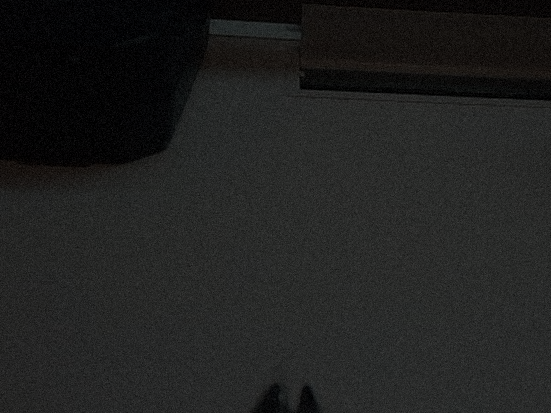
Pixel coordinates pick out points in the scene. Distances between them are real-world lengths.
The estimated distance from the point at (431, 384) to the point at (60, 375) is 6.6 inches.
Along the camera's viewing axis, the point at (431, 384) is 11.5 inches out.
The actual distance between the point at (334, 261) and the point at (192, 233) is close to 3.5 inches.
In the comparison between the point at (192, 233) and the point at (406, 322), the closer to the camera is the point at (406, 322).
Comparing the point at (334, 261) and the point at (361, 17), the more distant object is the point at (361, 17).
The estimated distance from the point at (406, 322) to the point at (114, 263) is 6.5 inches.
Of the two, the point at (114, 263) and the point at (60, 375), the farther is the point at (114, 263).
